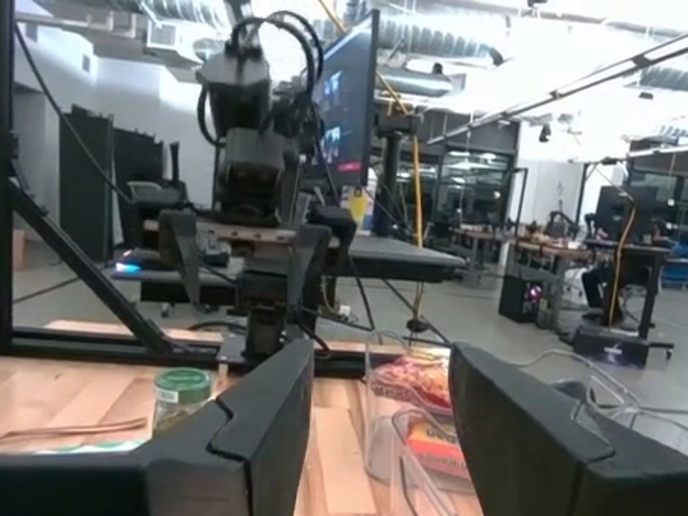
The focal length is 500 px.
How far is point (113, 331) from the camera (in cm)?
71.1
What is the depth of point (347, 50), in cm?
111.7
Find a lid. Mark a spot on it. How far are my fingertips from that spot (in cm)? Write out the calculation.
Where the fingertips would meet: pixel (390, 357), depth ≈ 10.9 cm
Lid: pixel (184, 387), depth ≈ 36.6 cm
Forward = object depth - fingertip depth = 36.6 - 10.9 = 25.7 cm
Right of the fingertips ≈ -12.8 cm
Down from the fingertips ≈ 6.6 cm
Distance = √(forward² + right² + down²) = √(25.7² + (-12.8)² + 6.6²) = 29.5 cm
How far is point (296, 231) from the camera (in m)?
0.443
